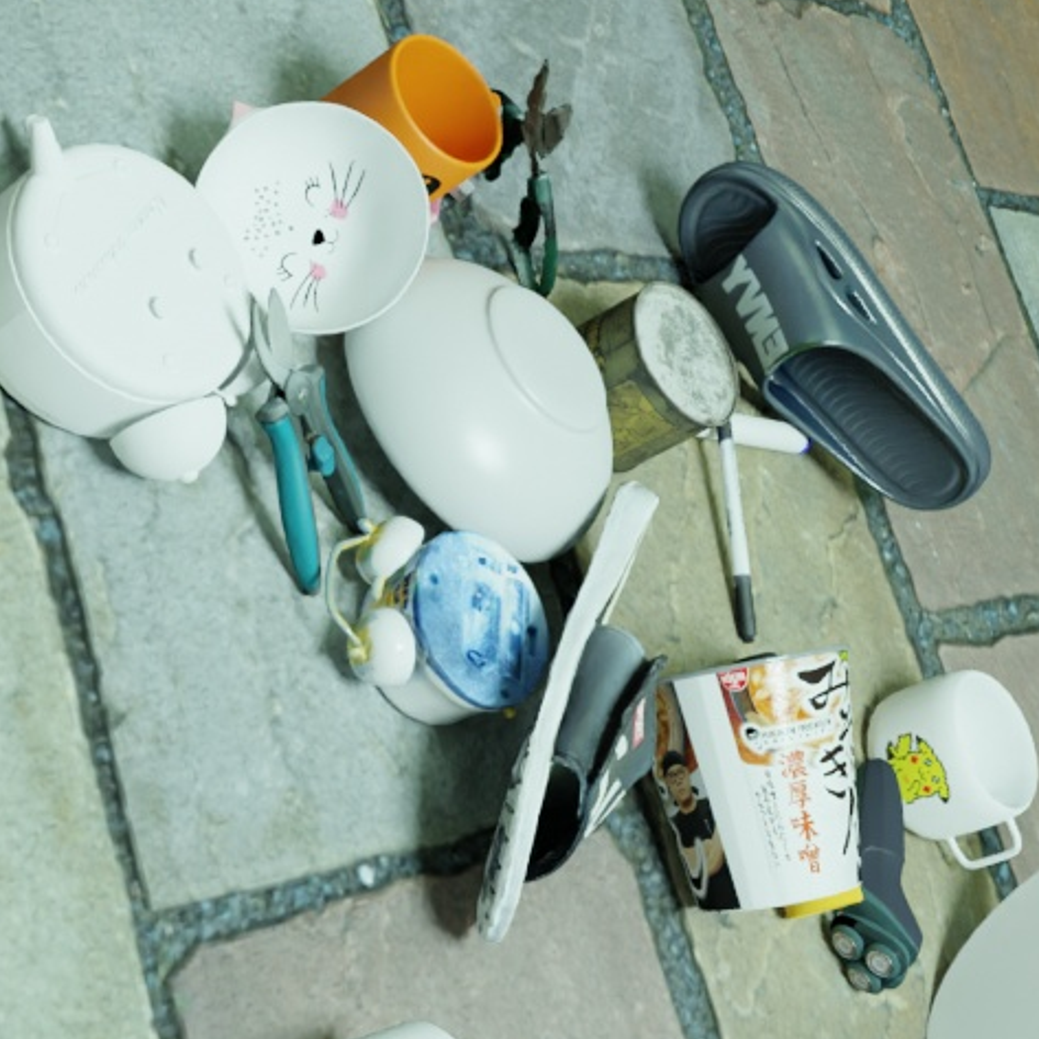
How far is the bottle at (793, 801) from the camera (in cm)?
112.7
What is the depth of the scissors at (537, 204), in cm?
109.0
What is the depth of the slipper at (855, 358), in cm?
126.0
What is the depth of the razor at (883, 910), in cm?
115.8
